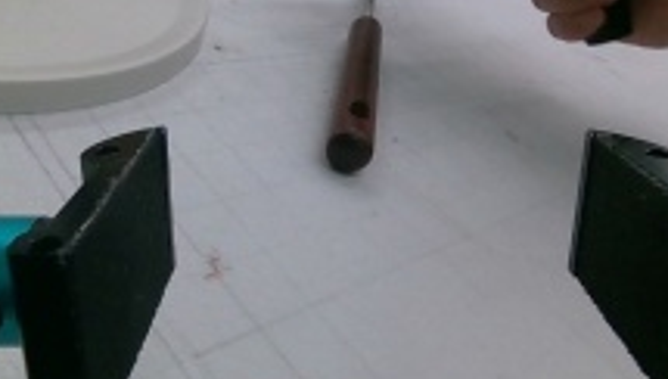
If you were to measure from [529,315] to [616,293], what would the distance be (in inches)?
5.52

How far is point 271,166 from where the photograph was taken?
0.25m

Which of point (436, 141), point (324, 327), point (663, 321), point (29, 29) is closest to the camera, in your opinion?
point (663, 321)

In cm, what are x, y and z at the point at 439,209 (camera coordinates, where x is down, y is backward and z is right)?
(0.7, -26.6, 4.1)

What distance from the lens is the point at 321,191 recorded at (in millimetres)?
248

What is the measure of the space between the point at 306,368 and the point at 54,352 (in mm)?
115

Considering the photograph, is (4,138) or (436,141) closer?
(4,138)

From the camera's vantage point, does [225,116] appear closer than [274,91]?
Yes

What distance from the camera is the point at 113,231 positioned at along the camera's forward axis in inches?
3.21

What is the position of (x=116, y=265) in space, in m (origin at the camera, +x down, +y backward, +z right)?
(0.009, -0.082, -0.027)

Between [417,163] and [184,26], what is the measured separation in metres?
0.12

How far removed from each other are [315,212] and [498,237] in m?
0.08

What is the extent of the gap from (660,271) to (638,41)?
28.7 centimetres

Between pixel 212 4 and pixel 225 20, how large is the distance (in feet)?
0.05

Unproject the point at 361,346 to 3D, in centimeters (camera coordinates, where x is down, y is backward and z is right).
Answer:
(4.4, -19.4, 0.8)

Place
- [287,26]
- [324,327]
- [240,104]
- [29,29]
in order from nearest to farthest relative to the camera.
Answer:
[324,327] < [29,29] < [240,104] < [287,26]

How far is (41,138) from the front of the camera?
0.21m

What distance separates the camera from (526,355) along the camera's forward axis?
216 millimetres

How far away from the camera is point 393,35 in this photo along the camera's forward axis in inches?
15.80

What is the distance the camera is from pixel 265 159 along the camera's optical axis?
0.25m

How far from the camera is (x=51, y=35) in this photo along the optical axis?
24.2 cm

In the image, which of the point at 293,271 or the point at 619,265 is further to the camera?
the point at 293,271

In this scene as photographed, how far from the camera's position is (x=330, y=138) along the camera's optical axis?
258 mm
